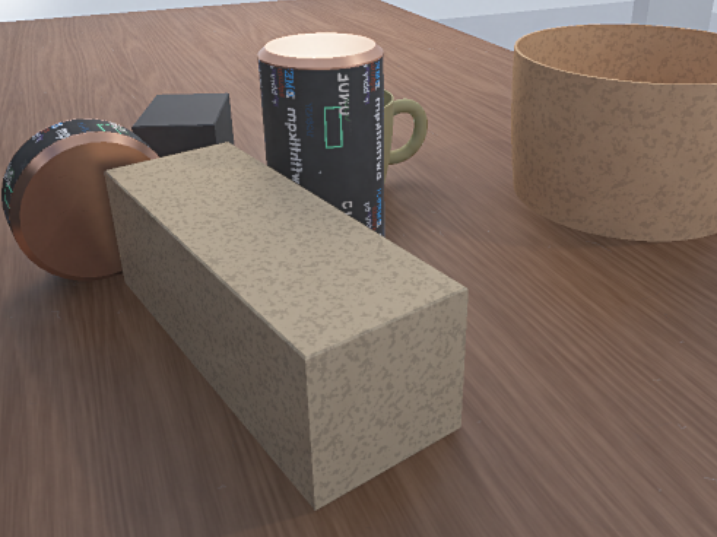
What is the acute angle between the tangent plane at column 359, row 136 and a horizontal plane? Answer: 90°
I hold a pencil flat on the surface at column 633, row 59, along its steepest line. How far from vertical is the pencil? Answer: 2°
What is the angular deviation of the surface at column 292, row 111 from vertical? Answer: 0°
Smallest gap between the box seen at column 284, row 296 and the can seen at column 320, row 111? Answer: 0.008 meters
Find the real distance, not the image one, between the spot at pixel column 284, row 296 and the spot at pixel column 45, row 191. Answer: 0.174 meters
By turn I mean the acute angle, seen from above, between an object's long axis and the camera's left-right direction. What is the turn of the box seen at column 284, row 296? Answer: 55°
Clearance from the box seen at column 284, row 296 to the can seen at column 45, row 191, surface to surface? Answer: 0.005 meters
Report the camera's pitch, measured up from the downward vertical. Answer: 60°
